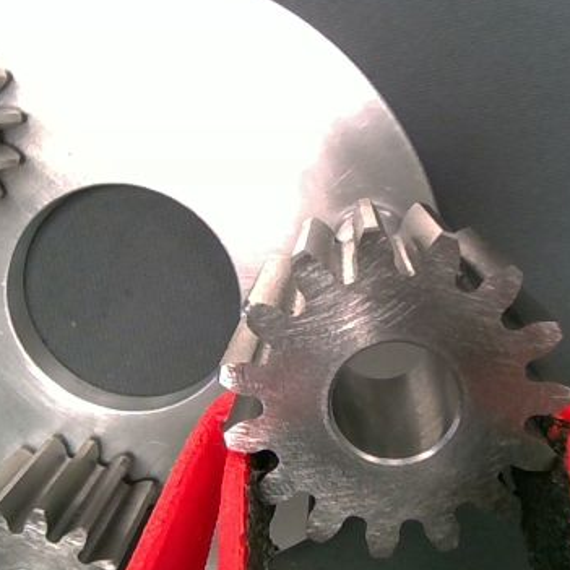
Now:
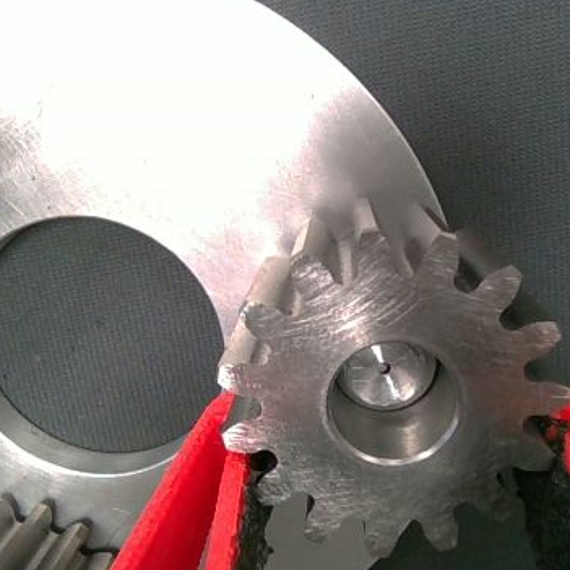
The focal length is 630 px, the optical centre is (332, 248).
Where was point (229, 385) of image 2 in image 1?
on the gripper
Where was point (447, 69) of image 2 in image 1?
[423, 71]
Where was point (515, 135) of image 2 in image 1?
[481, 127]
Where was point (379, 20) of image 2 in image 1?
[366, 31]
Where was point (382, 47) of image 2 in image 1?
[369, 54]
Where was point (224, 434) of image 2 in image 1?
on the gripper
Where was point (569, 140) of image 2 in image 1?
[526, 130]
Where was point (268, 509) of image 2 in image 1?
on the gripper
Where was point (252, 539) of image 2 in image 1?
on the gripper
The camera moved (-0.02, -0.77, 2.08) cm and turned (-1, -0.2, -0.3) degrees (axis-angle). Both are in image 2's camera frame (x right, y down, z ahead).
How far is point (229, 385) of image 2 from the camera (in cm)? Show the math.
In image 1: it moves with the camera, so can't triangulate
Depth by eye: about 7.3 cm
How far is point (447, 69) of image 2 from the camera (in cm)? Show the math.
In image 1: (423, 71)
Lens distortion: small
With the camera's turn undone = (423, 71) rotated by (1, 0.2, 0.3) degrees = (427, 59)
Disparity in x = 427 - 447 = -20 px
Pixels from centre = 427 - 332 = 95 px
Depth = (focal length * move right - pixels from centre * move ahead) / disparity = (630 * (-0.02) - 95 * 2.08) / (-20) = (-12.6 - 197.6) / (-20) = -210.2 / (-20) = 10.5 cm
